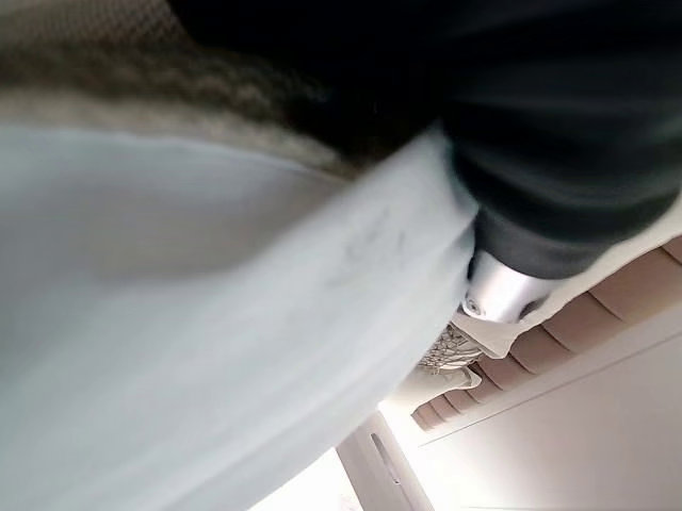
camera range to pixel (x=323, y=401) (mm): 111
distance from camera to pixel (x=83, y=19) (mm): 71
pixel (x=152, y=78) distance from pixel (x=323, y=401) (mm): 100
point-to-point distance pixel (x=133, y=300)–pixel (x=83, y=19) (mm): 62
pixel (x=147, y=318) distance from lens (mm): 73
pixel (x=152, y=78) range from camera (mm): 73
